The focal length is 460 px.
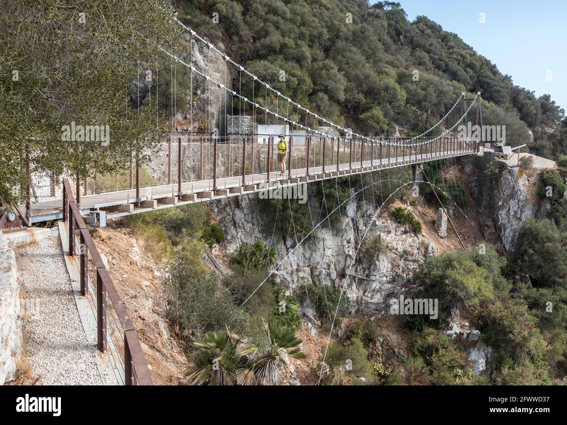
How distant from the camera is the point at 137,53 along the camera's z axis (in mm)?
7028

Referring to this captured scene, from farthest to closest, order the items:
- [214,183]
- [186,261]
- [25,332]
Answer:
[186,261] → [214,183] → [25,332]

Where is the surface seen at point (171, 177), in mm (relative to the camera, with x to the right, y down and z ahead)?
(-2181, -691, 9004)

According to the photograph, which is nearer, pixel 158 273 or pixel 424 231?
pixel 158 273

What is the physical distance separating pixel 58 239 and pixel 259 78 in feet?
62.7

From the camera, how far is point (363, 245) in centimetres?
1932

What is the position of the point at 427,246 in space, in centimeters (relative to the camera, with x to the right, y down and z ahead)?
(634, 148, 2038)

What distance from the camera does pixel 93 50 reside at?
6012mm

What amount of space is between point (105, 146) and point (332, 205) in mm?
13588

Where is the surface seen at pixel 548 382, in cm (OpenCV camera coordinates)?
(917, 587, 1598)

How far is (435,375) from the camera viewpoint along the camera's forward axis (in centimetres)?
1436

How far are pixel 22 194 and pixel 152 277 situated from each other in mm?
3563

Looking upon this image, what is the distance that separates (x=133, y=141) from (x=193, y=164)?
2.45 m

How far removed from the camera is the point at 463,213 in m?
25.9

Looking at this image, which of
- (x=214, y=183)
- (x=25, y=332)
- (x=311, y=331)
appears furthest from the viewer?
(x=311, y=331)

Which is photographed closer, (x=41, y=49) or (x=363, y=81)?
(x=41, y=49)

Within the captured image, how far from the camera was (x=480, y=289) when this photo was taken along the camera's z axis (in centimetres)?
1692

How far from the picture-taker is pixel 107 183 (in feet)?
24.5

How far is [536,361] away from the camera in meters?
16.1

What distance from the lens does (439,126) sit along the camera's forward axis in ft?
106

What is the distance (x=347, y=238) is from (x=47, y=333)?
16.1m

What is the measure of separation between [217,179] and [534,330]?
12821mm

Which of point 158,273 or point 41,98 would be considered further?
point 158,273
